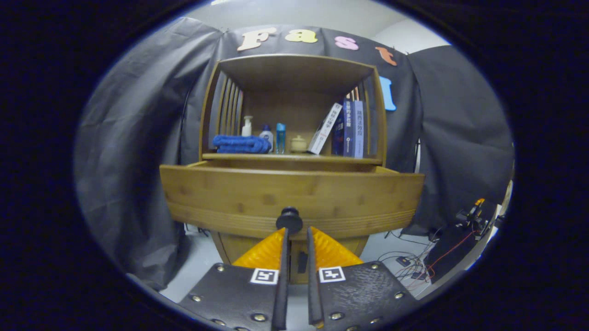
| more distant: the folded blue towel at (241, 144) or the white book at (325, 128) | The white book. |
| more distant: the white pump bottle at (247, 126) or the open wooden shelf box at (294, 69) | The white pump bottle. |
| more distant: the spot at (390, 132) or the spot at (233, 108) | The spot at (390, 132). |
| more distant: the spot at (219, 116) or the spot at (199, 112) | The spot at (199, 112). |
| more distant: the spot at (311, 106) or the spot at (333, 82) | The spot at (311, 106). |
| the slim blue bottle at (280, 137) camera distance | 65.1 cm. |
| the open wooden shelf box at (294, 69) ↔ the white book at (325, 128) distance | 30.0 cm. |
